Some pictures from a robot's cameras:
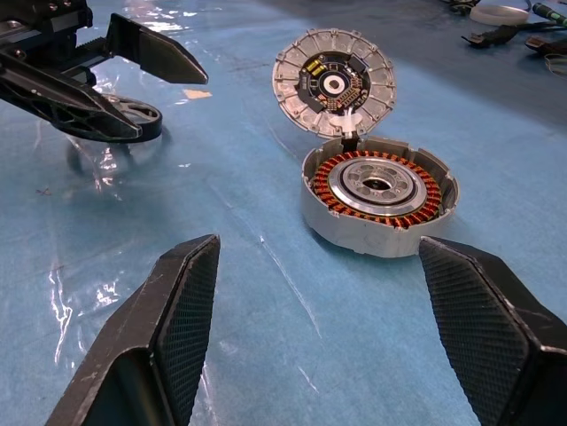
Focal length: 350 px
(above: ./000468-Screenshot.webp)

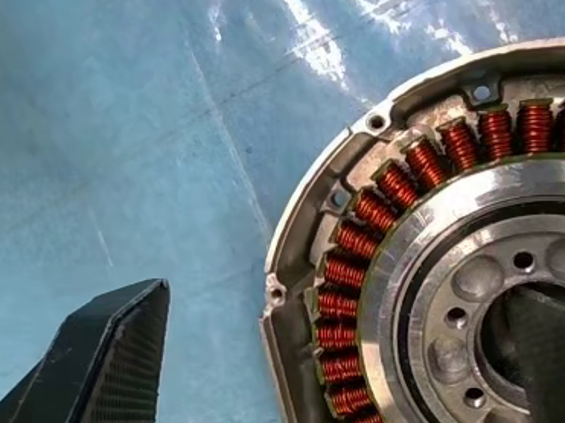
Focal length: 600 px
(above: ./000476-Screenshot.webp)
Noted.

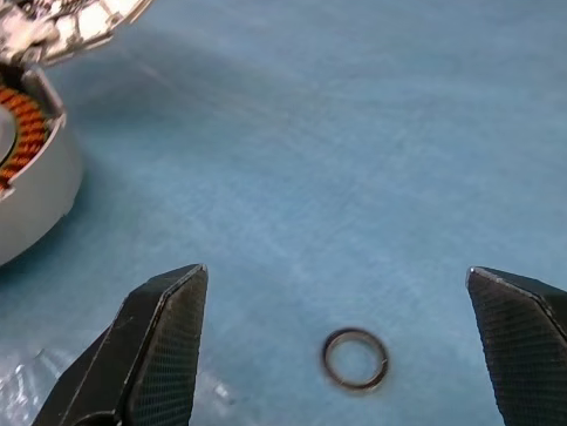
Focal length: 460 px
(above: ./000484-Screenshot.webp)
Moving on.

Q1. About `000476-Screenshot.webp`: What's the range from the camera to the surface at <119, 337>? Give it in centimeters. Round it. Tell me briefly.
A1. The camera is 7 cm from the surface at <119, 337>.

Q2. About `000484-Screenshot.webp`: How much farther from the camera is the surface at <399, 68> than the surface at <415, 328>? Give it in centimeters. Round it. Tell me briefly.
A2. By about 10 cm.

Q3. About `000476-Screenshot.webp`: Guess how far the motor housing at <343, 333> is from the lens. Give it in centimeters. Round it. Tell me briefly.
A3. Maybe 12 cm.

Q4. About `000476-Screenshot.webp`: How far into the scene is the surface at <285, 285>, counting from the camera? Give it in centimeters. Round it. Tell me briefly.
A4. It's about 12 cm away.

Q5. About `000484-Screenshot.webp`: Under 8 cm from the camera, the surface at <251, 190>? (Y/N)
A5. N

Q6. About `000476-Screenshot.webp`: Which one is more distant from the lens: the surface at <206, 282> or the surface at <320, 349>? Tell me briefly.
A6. The surface at <206, 282>, I'd say.

